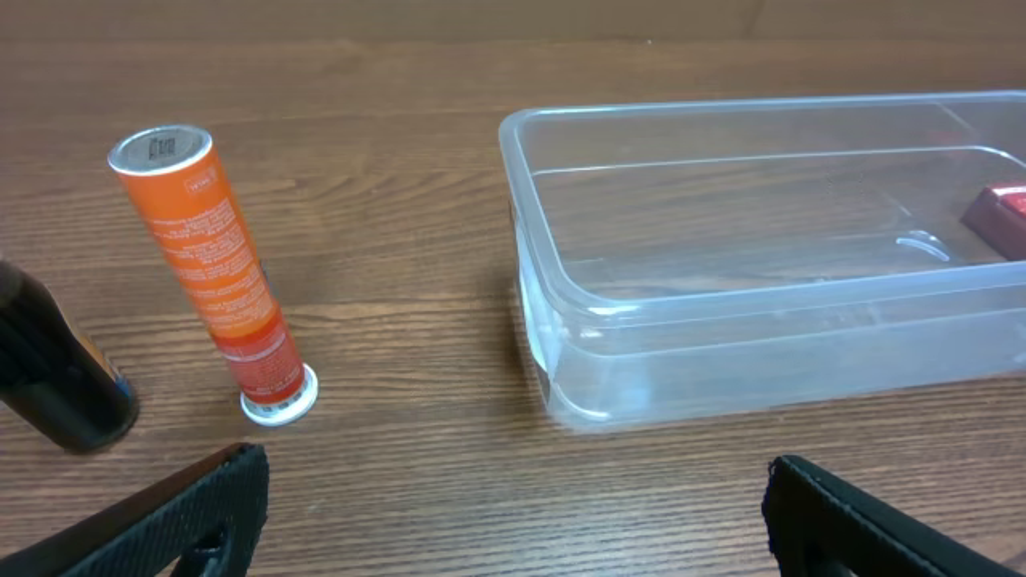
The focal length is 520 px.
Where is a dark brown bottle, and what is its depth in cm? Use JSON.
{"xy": [66, 390], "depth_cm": 20.1}
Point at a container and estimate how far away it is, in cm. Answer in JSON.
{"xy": [760, 273], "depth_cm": 32.4}
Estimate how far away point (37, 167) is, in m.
0.361
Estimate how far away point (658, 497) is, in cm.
22.5
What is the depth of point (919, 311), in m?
0.205
